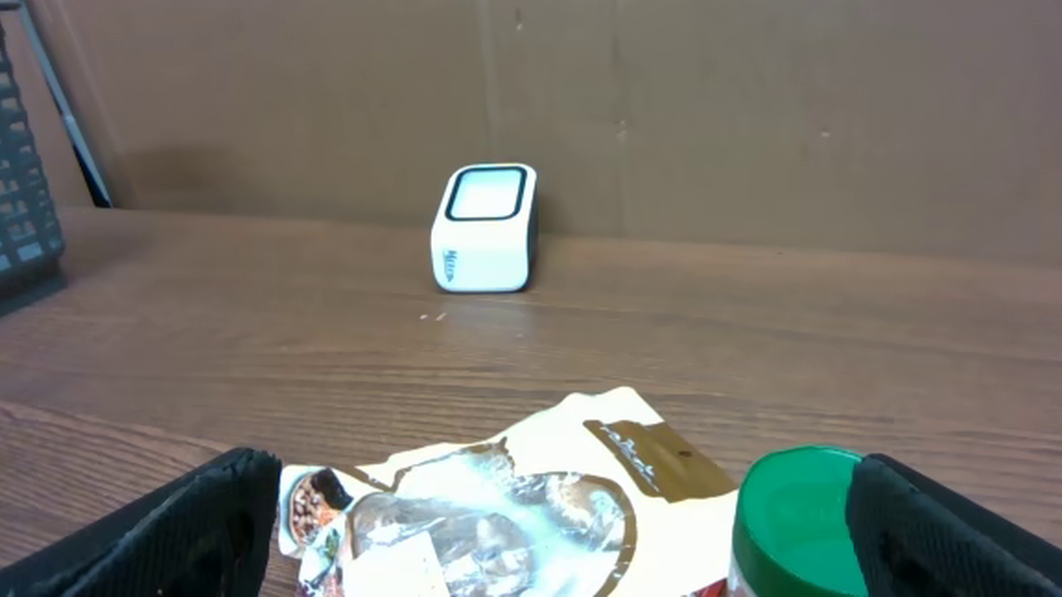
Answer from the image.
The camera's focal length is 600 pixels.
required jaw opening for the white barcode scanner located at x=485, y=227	95 mm
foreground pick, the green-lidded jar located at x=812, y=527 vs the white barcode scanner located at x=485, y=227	The green-lidded jar
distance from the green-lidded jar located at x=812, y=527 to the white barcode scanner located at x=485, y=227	397 mm
